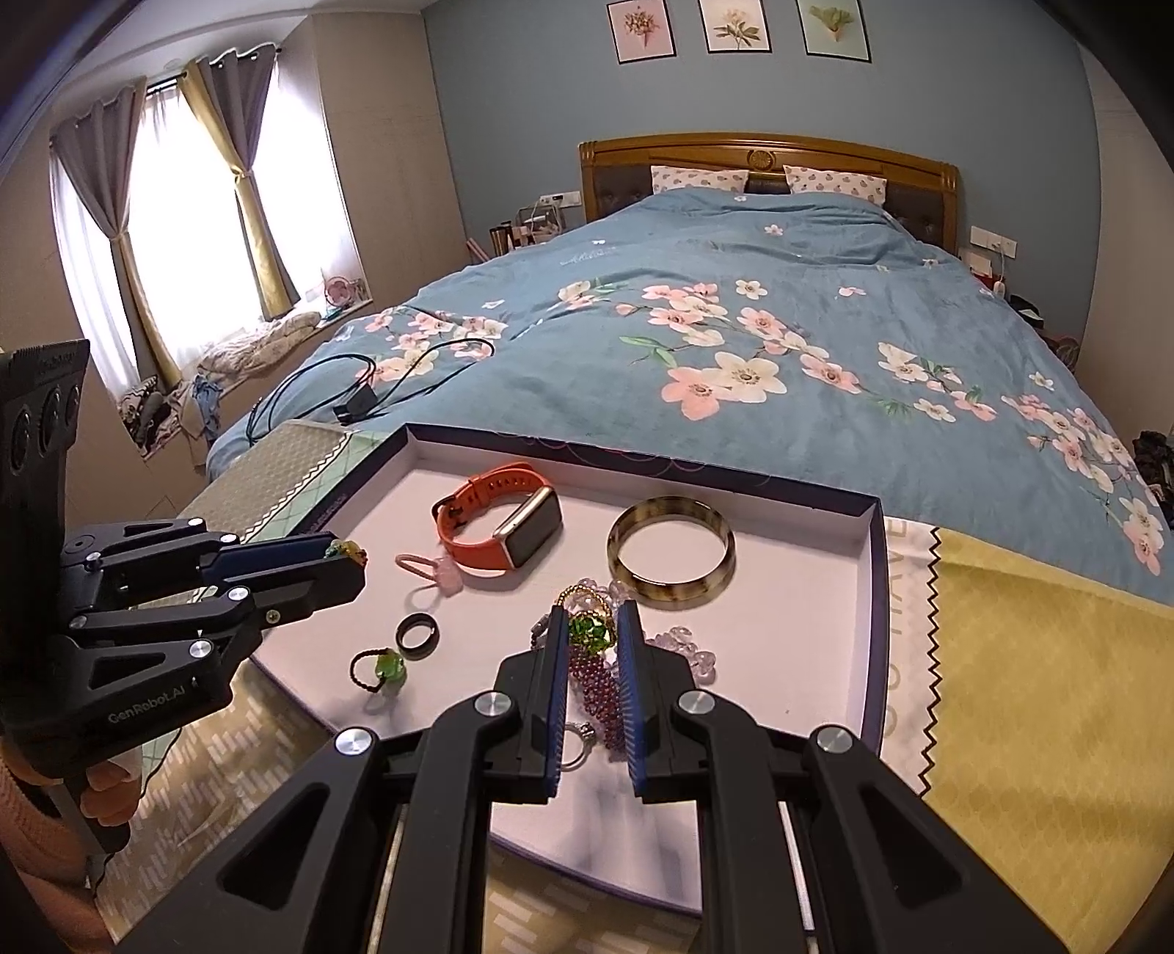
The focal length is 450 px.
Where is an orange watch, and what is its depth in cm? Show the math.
Pixel: (536, 521)
Endpoints: (451, 554), (549, 483)
Size in pixels = √((549 − 451)² + (554 − 483)²) = 121 px
Actual size ≈ 6.2 cm
Depth = focal length × actual size / size in pixels = 450 × 6.2 / 121 = 23.1 cm
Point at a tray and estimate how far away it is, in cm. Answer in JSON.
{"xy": [797, 634], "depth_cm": 17.6}
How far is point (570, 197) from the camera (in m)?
2.028
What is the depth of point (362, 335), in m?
0.893
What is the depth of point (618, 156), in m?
1.704
